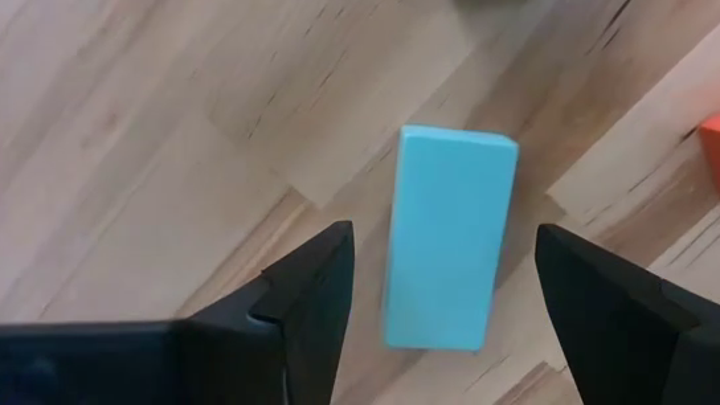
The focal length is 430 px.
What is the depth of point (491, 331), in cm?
12.9
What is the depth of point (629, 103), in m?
0.12
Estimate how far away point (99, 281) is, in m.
0.11
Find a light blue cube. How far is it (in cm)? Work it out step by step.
Pixel: (455, 174)
Endpoints: (391, 234), (499, 246)
Apparent span = sqrt((499 - 391)^2 + (246 - 234)^2) = 109 px
Physical span: about 2.7 cm
Distance = focal length * physical span / apparent span = 430 * 2.7 / 109 = 10.7 cm
